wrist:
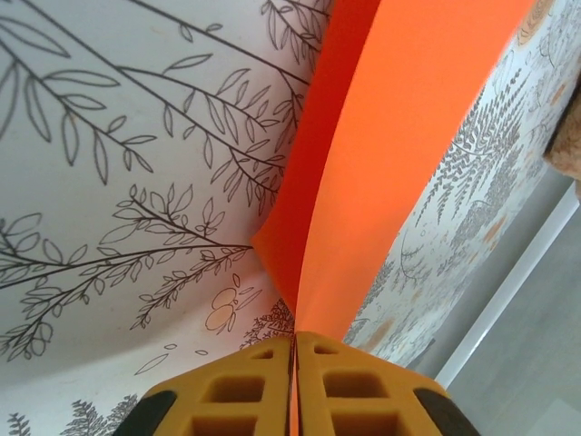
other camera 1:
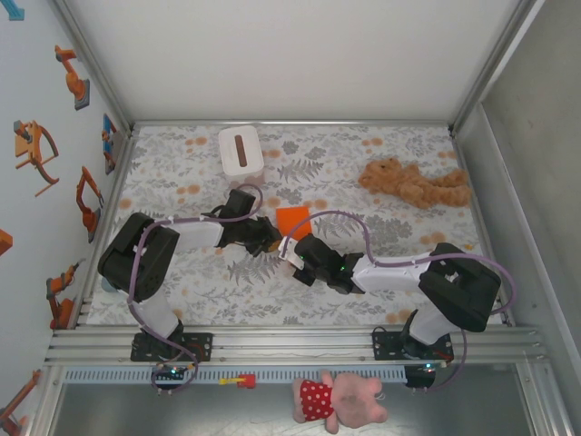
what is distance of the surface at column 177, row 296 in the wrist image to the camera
0.090 m
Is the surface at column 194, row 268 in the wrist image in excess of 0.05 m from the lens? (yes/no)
yes
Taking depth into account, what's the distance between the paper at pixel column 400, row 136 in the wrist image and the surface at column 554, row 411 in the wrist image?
0.696 m
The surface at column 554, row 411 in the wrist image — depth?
0.579 m
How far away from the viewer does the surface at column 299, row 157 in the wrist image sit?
0.089 m
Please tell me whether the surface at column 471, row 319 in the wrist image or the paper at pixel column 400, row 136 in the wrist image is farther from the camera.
the surface at column 471, row 319 in the wrist image
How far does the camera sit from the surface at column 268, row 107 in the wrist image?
0.078 m
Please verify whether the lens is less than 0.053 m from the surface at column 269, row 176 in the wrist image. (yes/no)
no
